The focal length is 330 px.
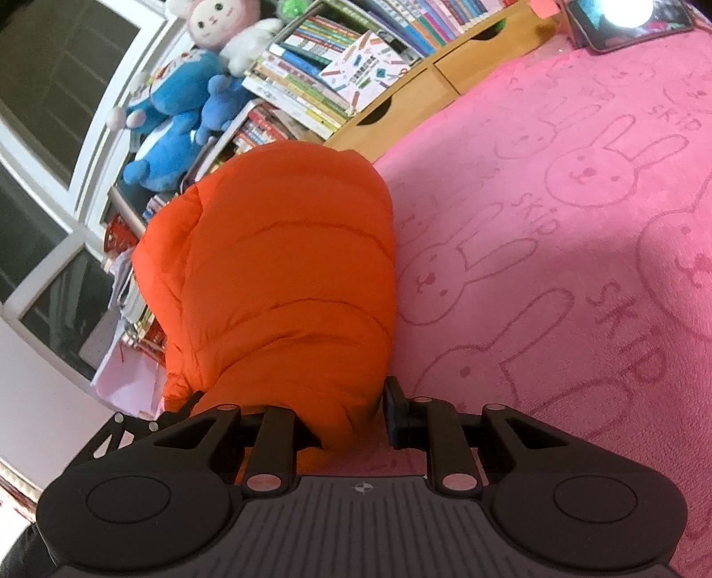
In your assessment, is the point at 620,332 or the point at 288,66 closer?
the point at 620,332

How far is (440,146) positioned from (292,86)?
0.32m

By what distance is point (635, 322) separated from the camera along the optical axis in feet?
0.33

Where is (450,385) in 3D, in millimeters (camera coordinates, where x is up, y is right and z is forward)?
(-39, 43, 156)

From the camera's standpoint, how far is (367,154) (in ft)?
1.66

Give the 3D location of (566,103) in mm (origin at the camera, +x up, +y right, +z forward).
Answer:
(186, 186, 221)

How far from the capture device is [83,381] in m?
0.61

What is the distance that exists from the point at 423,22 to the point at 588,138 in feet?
1.26

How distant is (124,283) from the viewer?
63.1 cm

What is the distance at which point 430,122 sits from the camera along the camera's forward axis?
44.6 cm

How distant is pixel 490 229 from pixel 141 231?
2.217 feet

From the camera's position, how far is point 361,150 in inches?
19.78

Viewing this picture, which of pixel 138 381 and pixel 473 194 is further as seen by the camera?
pixel 138 381

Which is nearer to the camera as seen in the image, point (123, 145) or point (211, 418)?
point (211, 418)

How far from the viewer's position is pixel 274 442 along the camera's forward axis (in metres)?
0.07

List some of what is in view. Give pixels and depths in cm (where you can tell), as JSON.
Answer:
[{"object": "blue plush toy", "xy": [174, 116], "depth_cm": 49.4}, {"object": "jacket", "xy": [276, 276]}, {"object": "pink-haired plush", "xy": [218, 19]}, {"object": "pink bunny-print bedspread", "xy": [556, 266], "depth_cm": 14.8}]

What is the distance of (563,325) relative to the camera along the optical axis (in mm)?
127

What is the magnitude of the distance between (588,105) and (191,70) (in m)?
0.60
